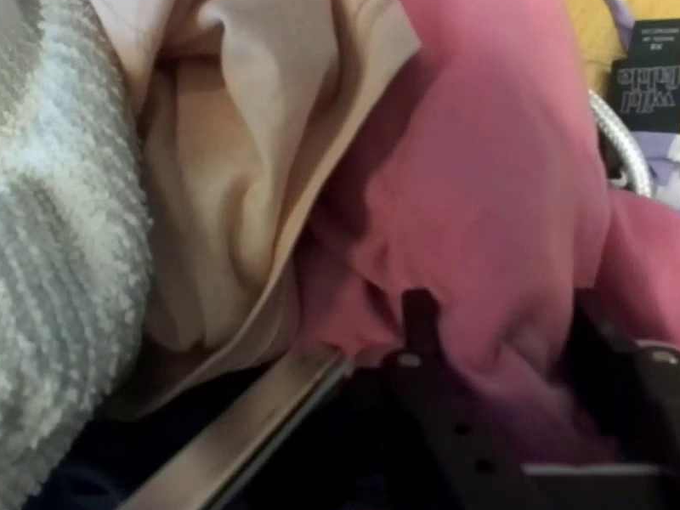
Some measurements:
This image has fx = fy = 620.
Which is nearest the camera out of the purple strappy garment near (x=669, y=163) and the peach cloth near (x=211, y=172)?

In the comparison between the purple strappy garment near (x=669, y=163) and the peach cloth near (x=211, y=172), the closer to the camera is the peach cloth.

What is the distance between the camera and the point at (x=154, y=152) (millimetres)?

The z-distance from the camera to the point at (x=154, y=152) is 164mm.

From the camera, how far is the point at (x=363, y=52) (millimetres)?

The distance between the camera and the point at (x=363, y=52) comes out to 160mm.

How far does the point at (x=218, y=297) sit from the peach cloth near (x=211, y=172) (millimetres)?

The estimated distance from the point at (x=218, y=297) to the peach cloth near (x=211, y=172) is 32mm.

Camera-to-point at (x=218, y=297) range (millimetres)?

The camera is separated from the point at (x=218, y=297) by 165mm.

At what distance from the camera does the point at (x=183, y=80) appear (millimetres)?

Along the camera's viewing axis, the point at (x=183, y=80) is 168mm out.

